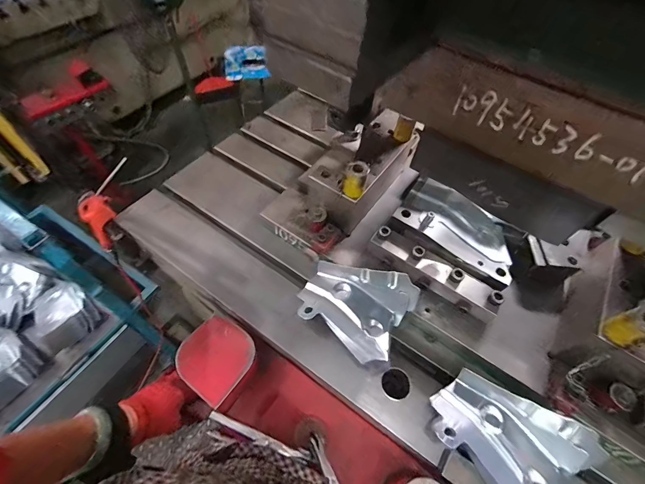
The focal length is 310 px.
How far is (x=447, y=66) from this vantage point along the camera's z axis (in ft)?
1.012

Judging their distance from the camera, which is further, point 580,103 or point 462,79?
point 462,79

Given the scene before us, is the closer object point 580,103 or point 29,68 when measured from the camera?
point 580,103

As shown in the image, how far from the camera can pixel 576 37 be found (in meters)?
0.251

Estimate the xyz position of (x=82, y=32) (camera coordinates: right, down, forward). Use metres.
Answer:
(-1.058, -0.921, 1.357)

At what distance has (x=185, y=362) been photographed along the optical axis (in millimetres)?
499

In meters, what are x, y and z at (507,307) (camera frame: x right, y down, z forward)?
(0.343, 0.121, 0.573)

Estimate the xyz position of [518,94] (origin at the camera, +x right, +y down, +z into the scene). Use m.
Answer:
(0.188, -0.141, 0.296)

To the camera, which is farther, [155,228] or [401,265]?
[155,228]

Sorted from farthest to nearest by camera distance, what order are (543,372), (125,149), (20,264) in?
(125,149) → (20,264) → (543,372)

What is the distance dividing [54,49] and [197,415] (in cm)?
167.1

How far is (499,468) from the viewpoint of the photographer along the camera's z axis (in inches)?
17.11

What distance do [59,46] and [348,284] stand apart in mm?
1683

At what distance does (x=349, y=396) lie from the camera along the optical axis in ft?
1.795

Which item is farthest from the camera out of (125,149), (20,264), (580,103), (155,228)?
(125,149)

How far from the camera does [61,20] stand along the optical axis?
1284mm

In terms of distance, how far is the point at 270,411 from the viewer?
0.550 m

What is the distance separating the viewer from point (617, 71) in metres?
0.248

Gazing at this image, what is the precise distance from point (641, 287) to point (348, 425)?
23.35 inches

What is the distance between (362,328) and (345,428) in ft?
0.581

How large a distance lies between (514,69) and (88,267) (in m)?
1.071

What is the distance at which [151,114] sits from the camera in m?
1.946

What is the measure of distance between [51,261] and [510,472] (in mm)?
1149
